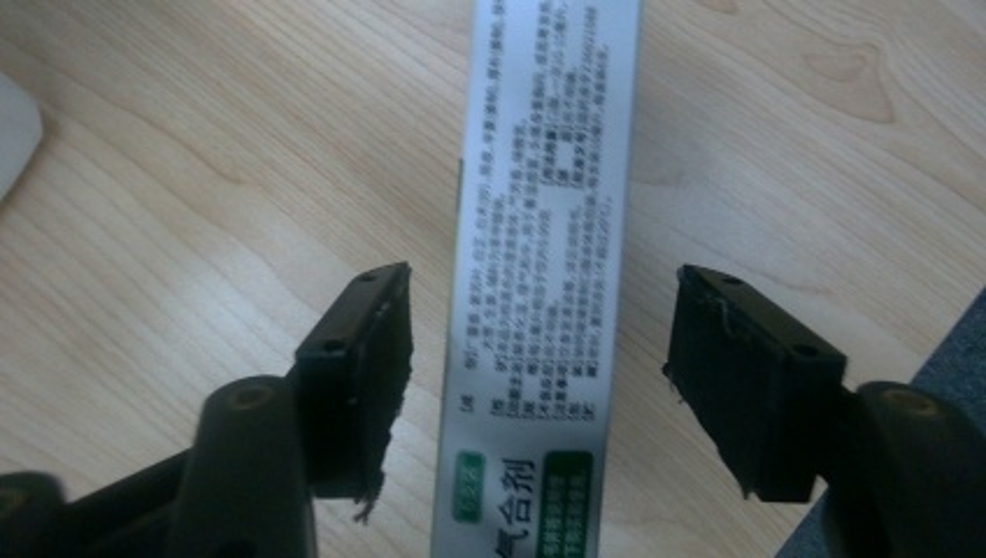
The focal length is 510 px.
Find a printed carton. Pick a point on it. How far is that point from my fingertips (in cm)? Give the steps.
Where the fingertips would meet: pixel (532, 308), depth ≈ 11.2 cm
Printed carton: pixel (540, 289), depth ≈ 8.1 cm
Forward = object depth − fingertip depth = 8.1 − 11.2 = -3.1 cm
Right of the fingertips ≈ -0.1 cm
Down from the fingertips ≈ -0.5 cm
Distance = √(forward² + right² + down²) = √((-3.1)² + (-0.1)² + (-0.5)²) = 3.1 cm
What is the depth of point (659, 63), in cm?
17.3
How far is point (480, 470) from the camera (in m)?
0.081
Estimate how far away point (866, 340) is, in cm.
17.6
